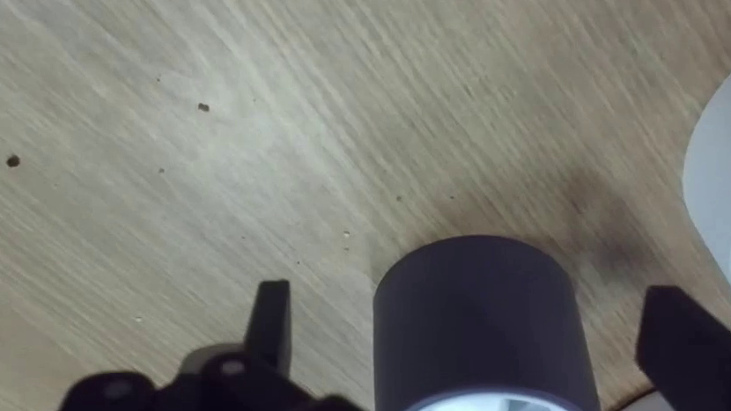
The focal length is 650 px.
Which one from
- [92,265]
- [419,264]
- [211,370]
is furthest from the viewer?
[92,265]

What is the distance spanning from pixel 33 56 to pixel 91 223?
81 millimetres

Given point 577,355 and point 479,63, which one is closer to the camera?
point 479,63

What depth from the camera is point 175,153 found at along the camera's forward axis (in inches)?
10.81

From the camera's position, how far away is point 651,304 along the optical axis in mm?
157

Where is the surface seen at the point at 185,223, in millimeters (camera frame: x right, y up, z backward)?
(-83, -9, -296)

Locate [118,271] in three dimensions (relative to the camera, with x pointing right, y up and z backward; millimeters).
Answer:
(-123, -33, -317)

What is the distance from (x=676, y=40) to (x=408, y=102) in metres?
0.098

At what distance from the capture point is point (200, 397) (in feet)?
0.357

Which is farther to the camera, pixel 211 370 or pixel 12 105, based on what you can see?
pixel 12 105

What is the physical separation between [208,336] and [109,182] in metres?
0.102

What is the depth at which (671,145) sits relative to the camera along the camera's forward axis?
0.259 metres

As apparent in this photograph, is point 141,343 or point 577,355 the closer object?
point 577,355

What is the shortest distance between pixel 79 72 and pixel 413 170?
0.140m

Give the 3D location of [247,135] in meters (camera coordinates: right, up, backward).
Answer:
(-0.049, 0.029, -0.267)

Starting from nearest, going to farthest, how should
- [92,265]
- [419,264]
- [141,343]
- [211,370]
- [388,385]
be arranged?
[211,370], [388,385], [419,264], [92,265], [141,343]

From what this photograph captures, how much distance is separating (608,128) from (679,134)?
28mm

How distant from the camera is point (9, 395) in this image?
38.2 cm

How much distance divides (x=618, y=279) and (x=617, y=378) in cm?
7.3

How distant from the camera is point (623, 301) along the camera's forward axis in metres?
0.310

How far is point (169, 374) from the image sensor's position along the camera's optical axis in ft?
1.188

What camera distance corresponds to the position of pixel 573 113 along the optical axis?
0.254 meters

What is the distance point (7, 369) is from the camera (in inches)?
14.46
